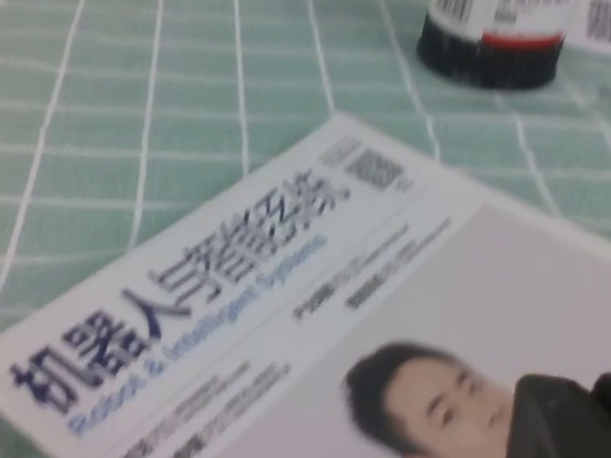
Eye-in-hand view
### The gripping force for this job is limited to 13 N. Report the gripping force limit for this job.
The gripping force limit is 13 N.

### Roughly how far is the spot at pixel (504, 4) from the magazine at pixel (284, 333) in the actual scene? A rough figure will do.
259 mm

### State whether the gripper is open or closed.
It isn't clear, because only a dark part that may be the gripper shows at the lower right edge.

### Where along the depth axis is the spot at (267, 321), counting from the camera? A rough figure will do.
294 mm

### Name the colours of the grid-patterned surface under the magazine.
Green with white lines

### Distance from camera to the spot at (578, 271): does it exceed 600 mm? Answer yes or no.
no

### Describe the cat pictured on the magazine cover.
The cover shows a person with short dark hair, not a cat.

